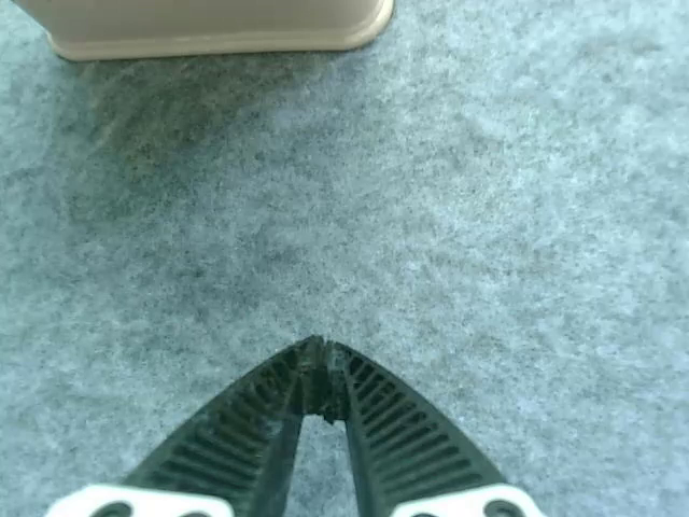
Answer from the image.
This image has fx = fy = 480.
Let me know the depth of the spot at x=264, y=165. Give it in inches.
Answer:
Approx. 6.8 inches.
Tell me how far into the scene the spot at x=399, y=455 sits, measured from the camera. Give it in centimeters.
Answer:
Approx. 8.9 centimeters.
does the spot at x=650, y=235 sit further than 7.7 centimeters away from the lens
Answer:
Yes.
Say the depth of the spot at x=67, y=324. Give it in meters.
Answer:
Approx. 0.168 meters.
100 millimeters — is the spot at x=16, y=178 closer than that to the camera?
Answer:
No.
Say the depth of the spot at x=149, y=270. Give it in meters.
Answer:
Approx. 0.168 meters.
